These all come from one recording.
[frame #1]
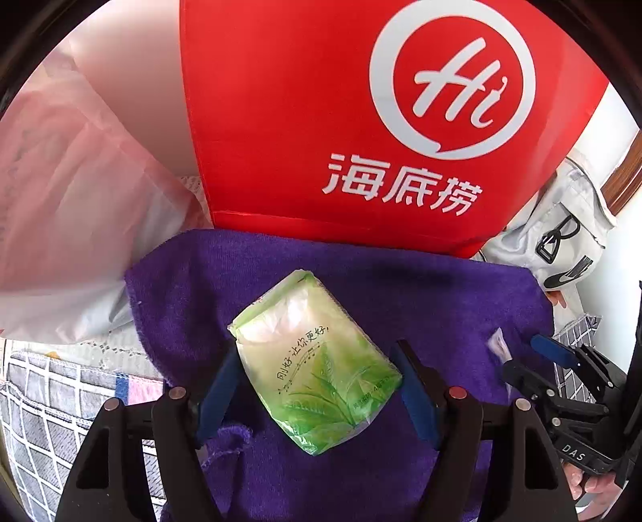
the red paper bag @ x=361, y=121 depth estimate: 8.6 cm
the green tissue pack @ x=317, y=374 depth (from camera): 9.5 cm
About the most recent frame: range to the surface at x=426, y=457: 13.1 cm
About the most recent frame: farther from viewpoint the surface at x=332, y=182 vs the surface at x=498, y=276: the surface at x=498, y=276
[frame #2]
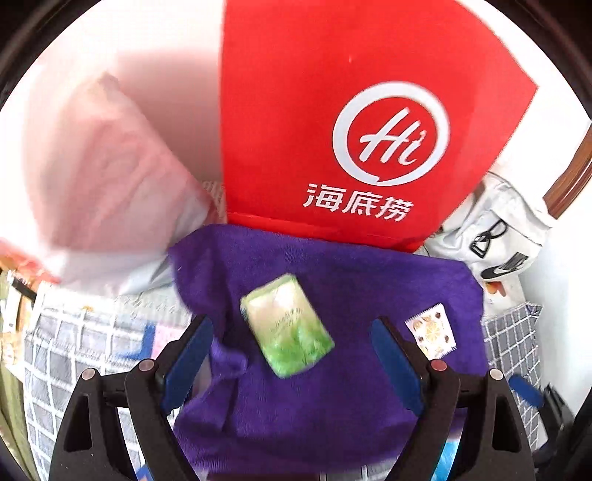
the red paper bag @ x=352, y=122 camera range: 11.7 cm
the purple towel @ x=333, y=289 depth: 22.9 cm
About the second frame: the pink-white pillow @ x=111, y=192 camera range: 9.8 cm
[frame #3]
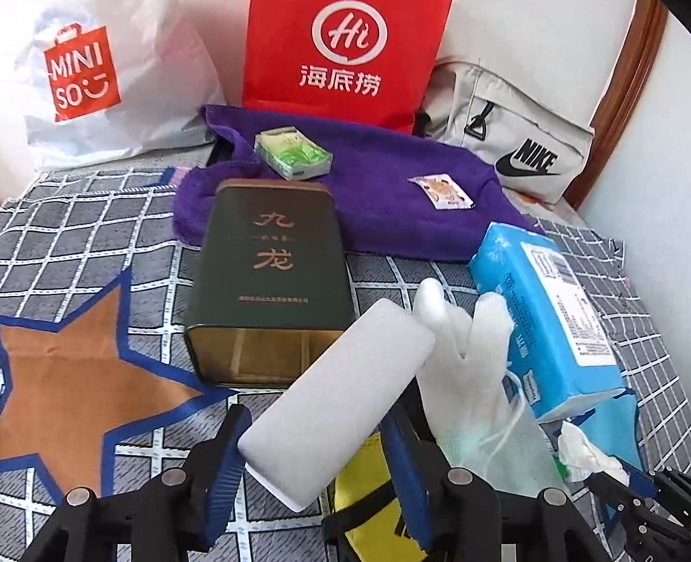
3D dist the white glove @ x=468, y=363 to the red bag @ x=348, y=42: 36.0 cm
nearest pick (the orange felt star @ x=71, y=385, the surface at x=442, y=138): the orange felt star @ x=71, y=385
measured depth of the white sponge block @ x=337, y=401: 10.7 cm
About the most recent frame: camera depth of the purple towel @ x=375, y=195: 33.9 cm
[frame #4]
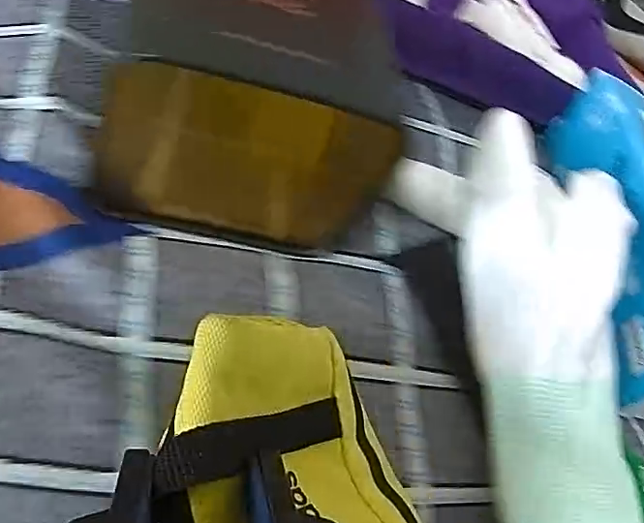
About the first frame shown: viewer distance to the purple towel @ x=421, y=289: 18.4 cm
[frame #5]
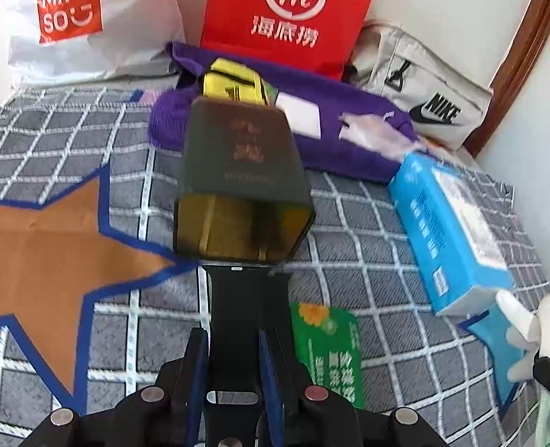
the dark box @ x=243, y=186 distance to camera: 16.1 cm
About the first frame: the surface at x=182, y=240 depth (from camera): 13.2 cm
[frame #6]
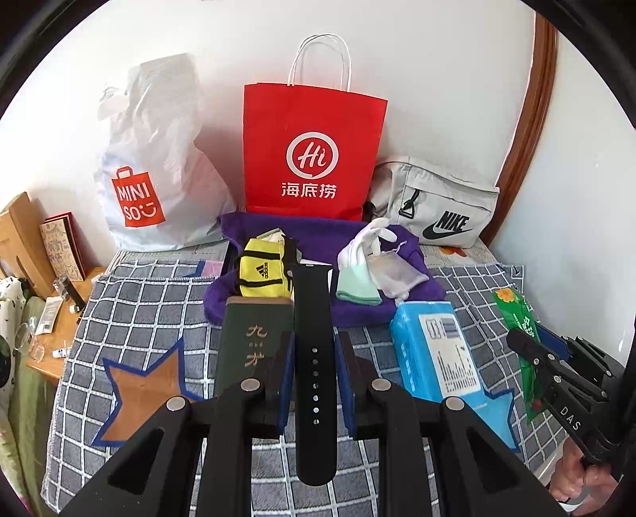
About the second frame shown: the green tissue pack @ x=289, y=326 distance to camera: 17.9 cm
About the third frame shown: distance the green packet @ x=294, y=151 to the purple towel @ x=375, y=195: 9.4 cm
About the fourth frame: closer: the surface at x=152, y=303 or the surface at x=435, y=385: the surface at x=152, y=303
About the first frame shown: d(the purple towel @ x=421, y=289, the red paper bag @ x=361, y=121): 13.9 cm
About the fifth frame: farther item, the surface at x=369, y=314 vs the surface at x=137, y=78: the surface at x=137, y=78
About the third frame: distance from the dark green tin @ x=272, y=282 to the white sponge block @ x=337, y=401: 6.9 cm
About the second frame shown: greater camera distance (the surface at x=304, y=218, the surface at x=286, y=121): the surface at x=304, y=218
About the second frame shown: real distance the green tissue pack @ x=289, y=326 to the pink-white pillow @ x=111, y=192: 16.1 cm
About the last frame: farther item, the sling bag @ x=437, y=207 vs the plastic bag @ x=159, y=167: the sling bag
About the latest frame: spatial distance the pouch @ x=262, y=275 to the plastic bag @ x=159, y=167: 21.4 cm
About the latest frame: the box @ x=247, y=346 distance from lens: 22.8 cm
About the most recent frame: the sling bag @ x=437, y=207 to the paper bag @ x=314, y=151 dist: 27.3 cm
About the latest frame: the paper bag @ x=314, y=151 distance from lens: 36.1 cm
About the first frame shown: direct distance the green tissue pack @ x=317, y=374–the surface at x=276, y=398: 2.1 cm
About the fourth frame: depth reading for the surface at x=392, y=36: 25.6 cm
